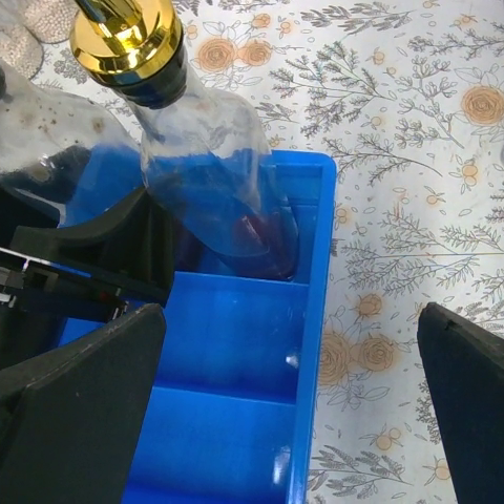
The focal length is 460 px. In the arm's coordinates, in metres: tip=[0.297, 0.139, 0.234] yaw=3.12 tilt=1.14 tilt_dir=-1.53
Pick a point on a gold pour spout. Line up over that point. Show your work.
Gold pour spout: at (127, 30)
Spot straight below the gripper: (320, 345)
Offset right in the picture ≈ -0.045 m
Offset up in the picture ≈ 0.082 m
Picture right, in the arm's axes = (cos(yaw), sin(yaw)) = (cos(3.12), sin(3.12)) = (-1.000, 0.022)
Picture up, in the arm's axes = (-sin(yaw), cos(yaw)) = (-0.022, -1.000)
Move = offset right × picture right + offset up × picture up = -0.045 × (-1.000, 0.022) + 0.082 × (-0.022, -1.000) = (0.043, -0.083) m
New position = tip + move = (0.297, 0.139) + (0.043, -0.083) = (0.340, 0.056) m
Distance to move = √(0.043² + (-0.083)²) = 0.093 m
Lined up to begin with (within 0.02 m)? 0.093 ≥ 0.02, so no
